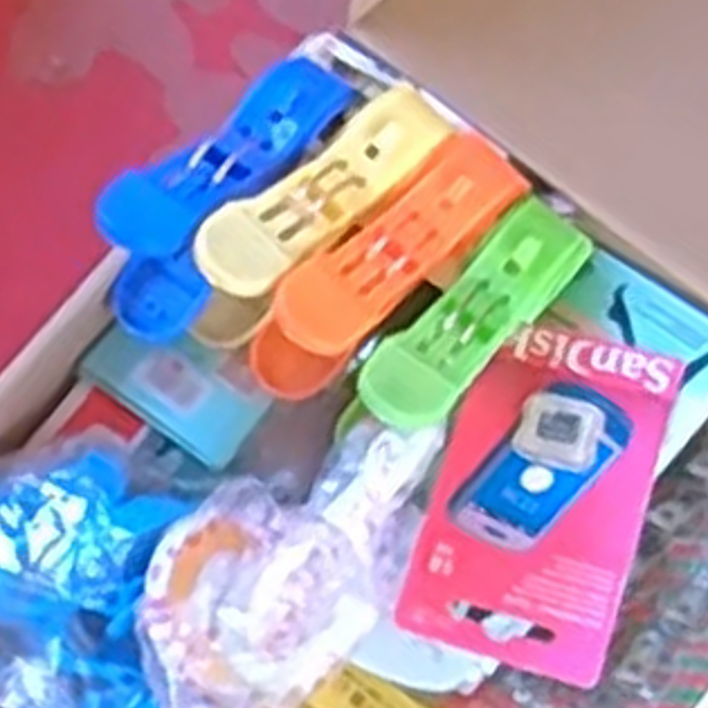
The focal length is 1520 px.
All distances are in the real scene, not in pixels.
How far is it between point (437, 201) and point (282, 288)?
0.08 metres

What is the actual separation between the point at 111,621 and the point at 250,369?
109 mm

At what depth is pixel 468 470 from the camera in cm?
55.2

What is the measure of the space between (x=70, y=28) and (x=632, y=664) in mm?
375

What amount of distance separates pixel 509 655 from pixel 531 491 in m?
0.06

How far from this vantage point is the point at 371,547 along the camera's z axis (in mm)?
502

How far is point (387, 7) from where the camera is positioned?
0.61 m

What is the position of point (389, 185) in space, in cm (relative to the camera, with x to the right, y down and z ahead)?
(1.3, -6.2, 56.1)

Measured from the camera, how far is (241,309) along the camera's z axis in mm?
575

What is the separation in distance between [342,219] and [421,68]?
0.284 ft

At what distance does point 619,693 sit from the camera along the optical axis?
1.744ft

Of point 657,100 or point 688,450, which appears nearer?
point 688,450

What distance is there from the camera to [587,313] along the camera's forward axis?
577mm

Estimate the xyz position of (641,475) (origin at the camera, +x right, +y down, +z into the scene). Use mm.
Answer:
(104, 44, 544)

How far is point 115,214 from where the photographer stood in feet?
1.73

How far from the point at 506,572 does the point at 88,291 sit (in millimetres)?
187

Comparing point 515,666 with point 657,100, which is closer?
point 515,666

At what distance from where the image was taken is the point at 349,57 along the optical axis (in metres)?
0.59

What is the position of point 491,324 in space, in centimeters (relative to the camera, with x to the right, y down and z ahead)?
(4.9, -1.0, 53.8)

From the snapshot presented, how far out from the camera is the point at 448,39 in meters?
0.61
